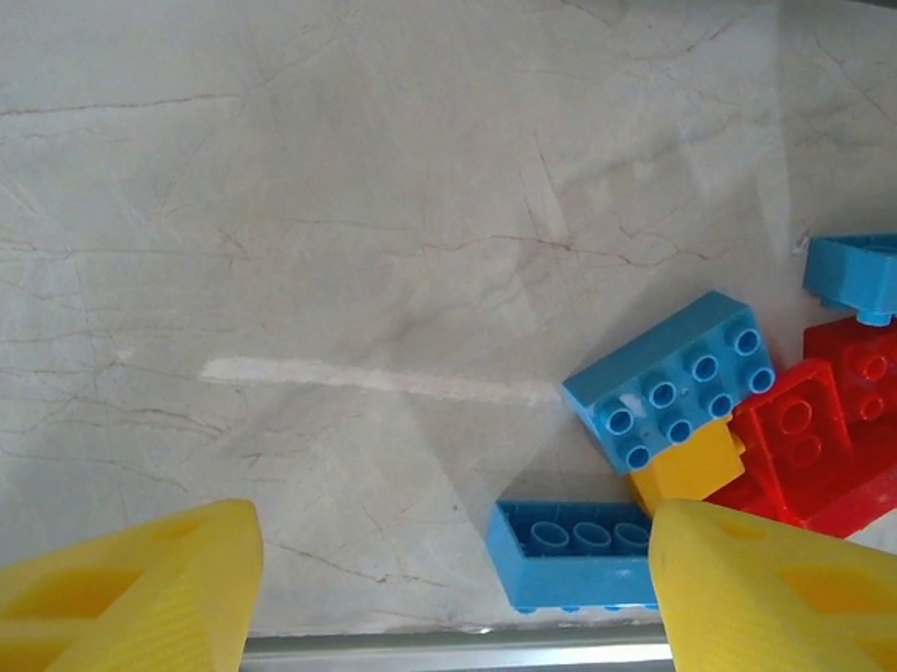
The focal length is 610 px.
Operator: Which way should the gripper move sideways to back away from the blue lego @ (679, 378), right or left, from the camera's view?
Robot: left
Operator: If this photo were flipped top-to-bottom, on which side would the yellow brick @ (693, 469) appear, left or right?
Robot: right
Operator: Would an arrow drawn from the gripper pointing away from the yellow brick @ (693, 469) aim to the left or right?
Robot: left
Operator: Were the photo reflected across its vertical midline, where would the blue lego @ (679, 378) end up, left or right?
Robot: left
